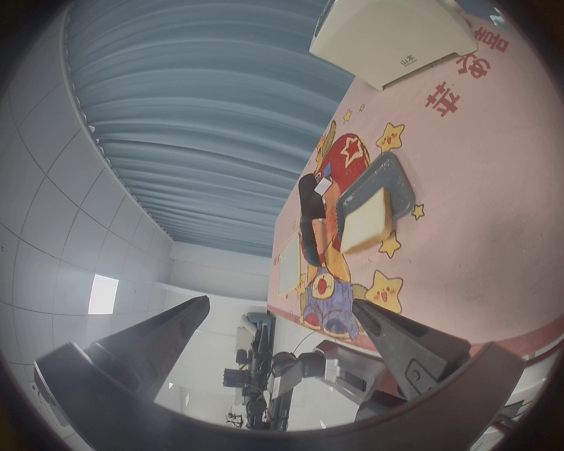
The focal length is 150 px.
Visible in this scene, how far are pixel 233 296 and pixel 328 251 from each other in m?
3.941

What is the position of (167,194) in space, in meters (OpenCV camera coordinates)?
(-1.524, -0.412, 1.730)

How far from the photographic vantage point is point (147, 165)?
4.055 ft

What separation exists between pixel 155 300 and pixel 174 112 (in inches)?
152.69

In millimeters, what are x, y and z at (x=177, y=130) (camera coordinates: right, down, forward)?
(-825, -751, 936)

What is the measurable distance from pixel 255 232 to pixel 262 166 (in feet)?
4.910

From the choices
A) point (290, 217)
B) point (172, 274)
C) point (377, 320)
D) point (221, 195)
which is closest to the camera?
point (377, 320)

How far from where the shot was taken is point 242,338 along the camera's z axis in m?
2.926

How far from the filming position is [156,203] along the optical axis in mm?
1975

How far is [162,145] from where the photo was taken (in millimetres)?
1034

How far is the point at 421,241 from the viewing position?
13.5cm

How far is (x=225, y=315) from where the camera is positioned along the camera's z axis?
10.781 ft

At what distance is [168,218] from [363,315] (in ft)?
10.402

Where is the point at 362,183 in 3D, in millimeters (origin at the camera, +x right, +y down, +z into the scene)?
(146, -75, 251)

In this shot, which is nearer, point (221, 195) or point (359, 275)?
point (359, 275)

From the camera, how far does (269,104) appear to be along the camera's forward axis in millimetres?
790

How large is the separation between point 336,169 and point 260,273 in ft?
12.981

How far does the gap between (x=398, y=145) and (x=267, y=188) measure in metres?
1.424

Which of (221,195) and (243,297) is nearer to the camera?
(221,195)

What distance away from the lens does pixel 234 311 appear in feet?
11.043

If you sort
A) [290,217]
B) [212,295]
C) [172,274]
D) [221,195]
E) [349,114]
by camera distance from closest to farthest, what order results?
[349,114], [290,217], [221,195], [212,295], [172,274]

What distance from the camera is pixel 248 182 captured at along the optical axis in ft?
4.814

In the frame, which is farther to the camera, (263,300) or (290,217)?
(263,300)
